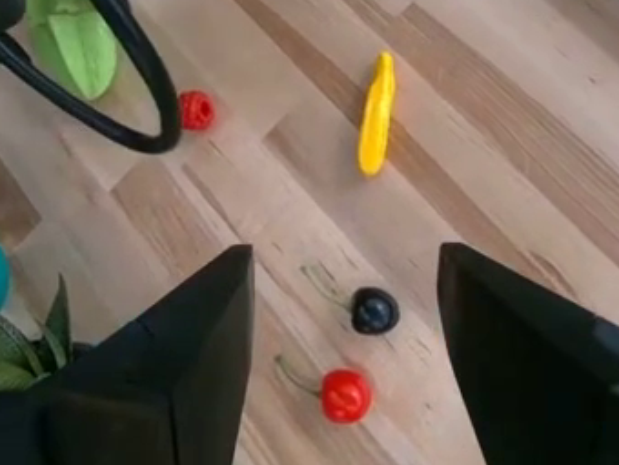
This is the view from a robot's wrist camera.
If this photo were rotated 90 degrees clockwise, would the red ball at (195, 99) end up nearer the top or bottom?
A: top
B: bottom
A
If the red ball is going to bump into the dark berry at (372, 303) by moving sideways, it has to move which way in the picture, right or left?
A: right
B: left
A
